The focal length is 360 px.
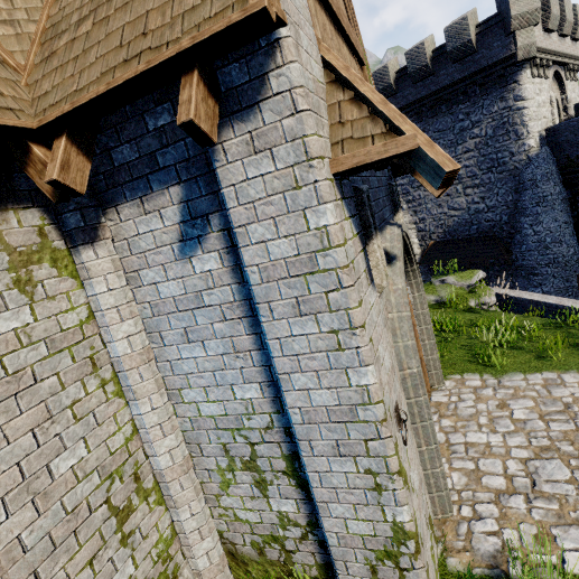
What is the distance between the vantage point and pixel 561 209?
18220 mm

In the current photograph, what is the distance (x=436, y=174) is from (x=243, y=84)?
5.66 ft

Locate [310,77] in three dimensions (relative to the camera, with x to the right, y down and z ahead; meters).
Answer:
(0.19, -1.84, 3.02)

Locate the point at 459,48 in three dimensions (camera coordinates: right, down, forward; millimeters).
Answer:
(9113, -12895, 18271)

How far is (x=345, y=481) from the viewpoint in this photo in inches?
145

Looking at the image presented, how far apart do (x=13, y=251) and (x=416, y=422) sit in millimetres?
4967

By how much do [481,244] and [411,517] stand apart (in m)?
21.4

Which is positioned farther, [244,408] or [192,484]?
[192,484]

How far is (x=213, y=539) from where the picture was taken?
485 centimetres

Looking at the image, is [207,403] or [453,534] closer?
[207,403]

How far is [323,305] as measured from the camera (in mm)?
3214

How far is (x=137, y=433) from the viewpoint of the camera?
453 centimetres

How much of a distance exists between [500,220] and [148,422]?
72.9 feet

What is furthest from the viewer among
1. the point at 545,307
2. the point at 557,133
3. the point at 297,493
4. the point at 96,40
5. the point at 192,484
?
the point at 557,133

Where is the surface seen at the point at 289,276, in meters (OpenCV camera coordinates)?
(0.00, -0.13, 3.25)

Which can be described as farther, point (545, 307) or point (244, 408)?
point (545, 307)

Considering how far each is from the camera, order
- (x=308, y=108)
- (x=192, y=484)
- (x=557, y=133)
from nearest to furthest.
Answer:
(x=308, y=108) < (x=192, y=484) < (x=557, y=133)

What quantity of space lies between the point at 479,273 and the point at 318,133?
11.4 meters

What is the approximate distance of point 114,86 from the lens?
2913mm

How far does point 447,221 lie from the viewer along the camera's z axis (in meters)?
23.1

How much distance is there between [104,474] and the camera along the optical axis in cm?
409

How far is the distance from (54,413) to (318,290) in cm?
291

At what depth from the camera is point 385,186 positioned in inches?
271
